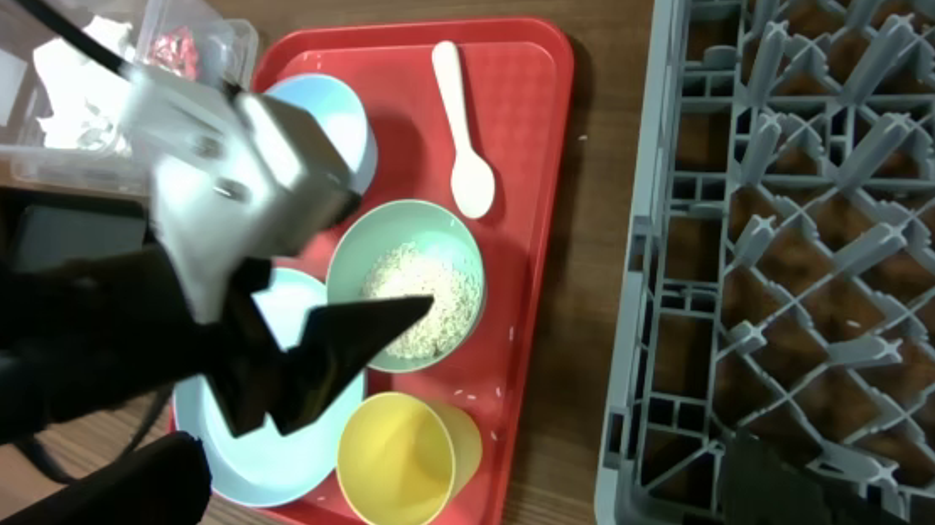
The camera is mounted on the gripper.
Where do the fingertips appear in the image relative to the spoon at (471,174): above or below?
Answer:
below
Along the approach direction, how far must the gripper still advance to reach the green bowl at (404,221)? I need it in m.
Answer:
0.304 m
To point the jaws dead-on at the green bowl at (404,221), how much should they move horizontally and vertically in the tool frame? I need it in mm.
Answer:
left by 43 mm, then down by 70 mm
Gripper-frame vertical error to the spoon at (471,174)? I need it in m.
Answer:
down by 0.042 m
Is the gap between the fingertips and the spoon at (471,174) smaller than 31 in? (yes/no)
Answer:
yes
